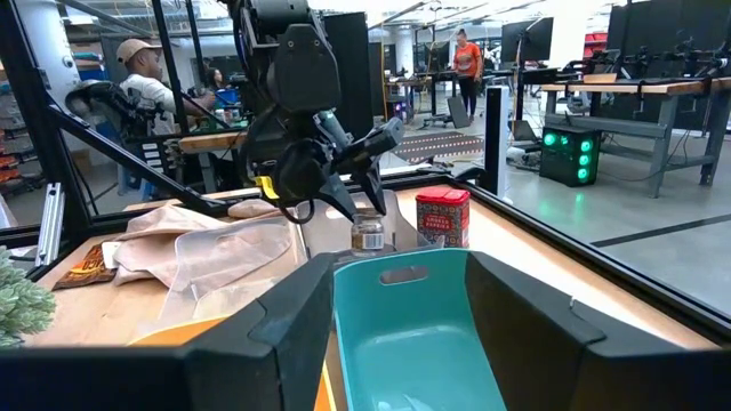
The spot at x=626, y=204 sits 272.3 cm from the camera.
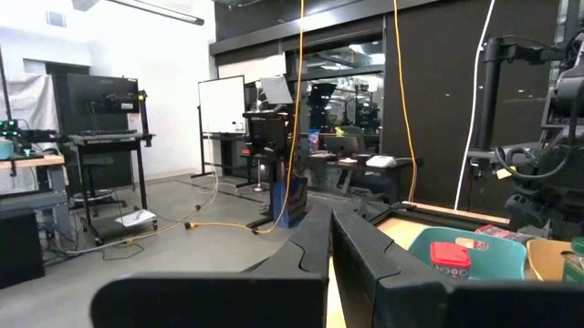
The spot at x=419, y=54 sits 281.0 cm from the camera.
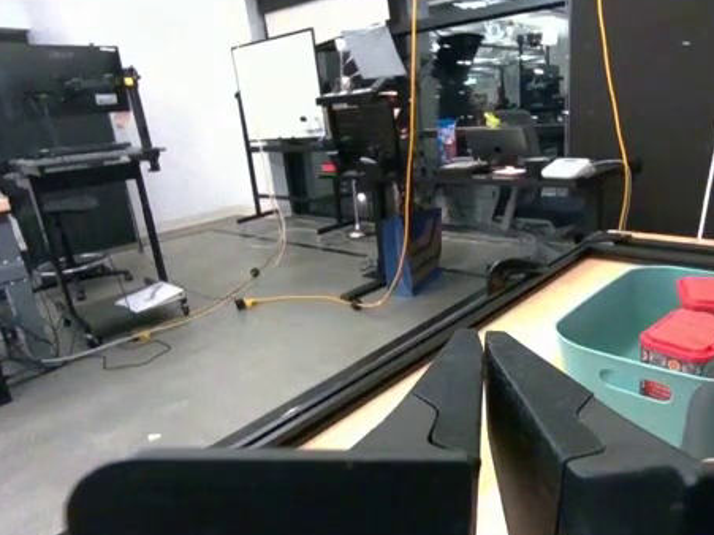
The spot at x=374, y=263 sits 392.8 cm from the camera.
